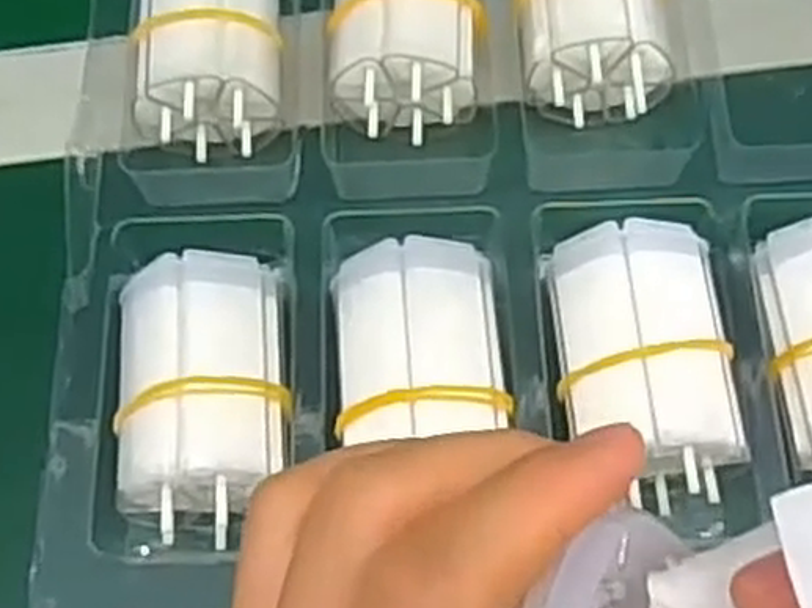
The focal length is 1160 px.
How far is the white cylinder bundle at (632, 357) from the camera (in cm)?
27.9
